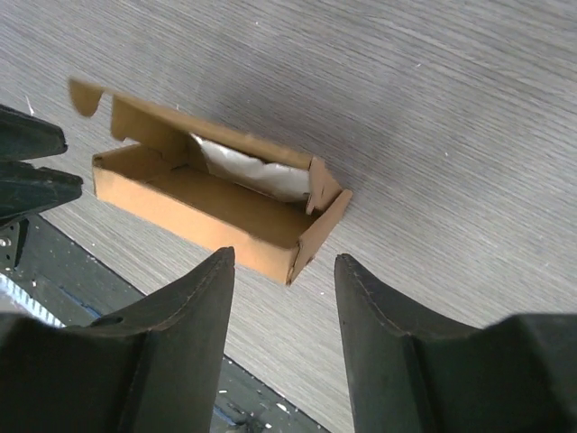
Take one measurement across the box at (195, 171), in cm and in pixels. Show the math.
Physical span: about 6.3 cm
Edges: (168, 230), (217, 124)
Apparent span = sqrt((217 - 168)^2 + (230 - 124)^2) = 117 px
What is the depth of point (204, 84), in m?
0.253
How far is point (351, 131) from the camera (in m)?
0.223
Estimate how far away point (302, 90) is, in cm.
22.8
